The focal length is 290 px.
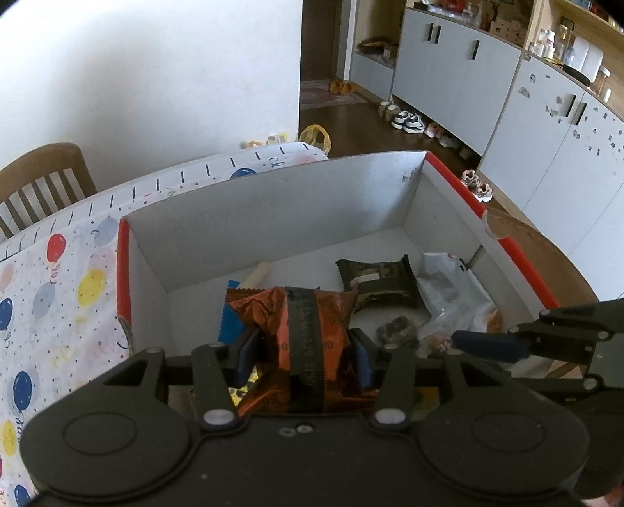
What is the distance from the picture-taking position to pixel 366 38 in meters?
2.045

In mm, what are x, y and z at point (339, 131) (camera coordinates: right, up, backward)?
(226, 955, -1894)

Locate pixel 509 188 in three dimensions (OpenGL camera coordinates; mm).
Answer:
(1207, 468, -1387)

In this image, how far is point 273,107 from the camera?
101.2cm

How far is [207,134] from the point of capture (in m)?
0.975

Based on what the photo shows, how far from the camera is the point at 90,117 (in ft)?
2.225

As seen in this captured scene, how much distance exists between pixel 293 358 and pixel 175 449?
0.074 m

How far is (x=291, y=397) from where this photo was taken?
0.111m

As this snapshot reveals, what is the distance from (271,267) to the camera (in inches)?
11.19

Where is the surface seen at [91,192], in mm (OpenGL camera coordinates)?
(-517, 178, -542)

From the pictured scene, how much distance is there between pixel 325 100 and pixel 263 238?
2409 millimetres

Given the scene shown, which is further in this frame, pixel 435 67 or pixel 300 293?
pixel 435 67

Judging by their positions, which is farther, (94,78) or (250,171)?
(94,78)

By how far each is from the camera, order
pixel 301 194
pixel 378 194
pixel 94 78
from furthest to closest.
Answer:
pixel 94 78
pixel 378 194
pixel 301 194

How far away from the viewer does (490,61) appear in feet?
3.608

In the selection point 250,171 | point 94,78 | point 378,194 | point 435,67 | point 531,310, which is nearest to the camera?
point 531,310

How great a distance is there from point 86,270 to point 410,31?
230.0 centimetres

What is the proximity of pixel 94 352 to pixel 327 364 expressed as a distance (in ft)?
0.801

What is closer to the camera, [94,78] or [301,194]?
[301,194]

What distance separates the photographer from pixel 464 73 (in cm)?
130.5

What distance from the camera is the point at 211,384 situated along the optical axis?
74 mm

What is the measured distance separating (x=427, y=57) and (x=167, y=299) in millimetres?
2141

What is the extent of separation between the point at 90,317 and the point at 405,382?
30.6 cm
